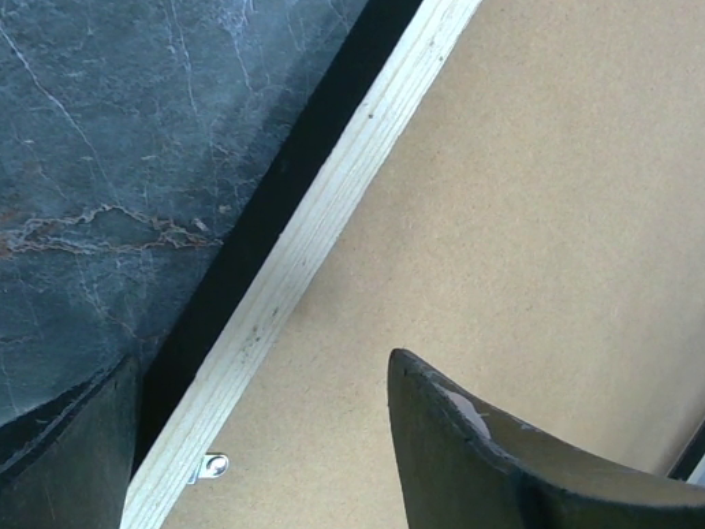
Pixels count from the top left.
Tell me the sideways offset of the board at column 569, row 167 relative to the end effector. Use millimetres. right by 98 millimetres
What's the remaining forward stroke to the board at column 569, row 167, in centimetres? about 6.9 centimetres
